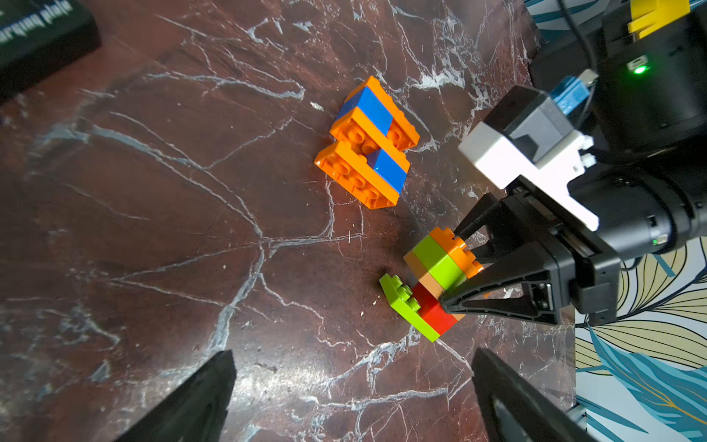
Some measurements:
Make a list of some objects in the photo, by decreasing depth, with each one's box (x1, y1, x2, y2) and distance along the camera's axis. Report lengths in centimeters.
1. orange blue toy brick assembly: [346, 77, 420, 151], 21.1 cm
2. orange blue toy brick assembly: [314, 140, 399, 209], 18.4 cm

